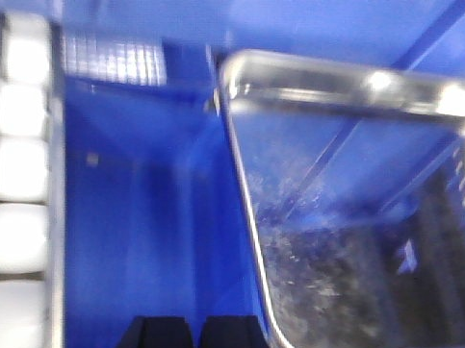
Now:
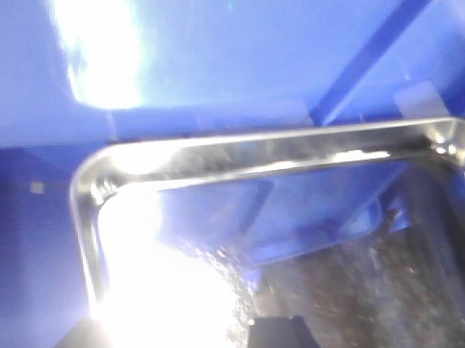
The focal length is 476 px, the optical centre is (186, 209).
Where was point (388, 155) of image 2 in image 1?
[449, 120]
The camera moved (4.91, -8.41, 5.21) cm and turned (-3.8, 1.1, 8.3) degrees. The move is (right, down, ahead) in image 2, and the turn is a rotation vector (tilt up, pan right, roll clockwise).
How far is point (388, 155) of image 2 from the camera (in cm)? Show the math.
In image 1: (449, 120)
Lens distortion: small
Corrected for the turn = (449, 120) rotated by (3.8, -1.1, -8.3) degrees = (424, 51)
Parallax in y = 51 - 155 = -104 px
Pixels from centre = 51 - 209 = -158 px
Depth = (focal length * move down - pixels from centre * move ahead) / parallax = (476 * (-8.41) - (-158) * 5.21) / (-104) = (-4003.16 - (-823.18)) / (-104) = -3179.98 / (-104) = 30.6 cm
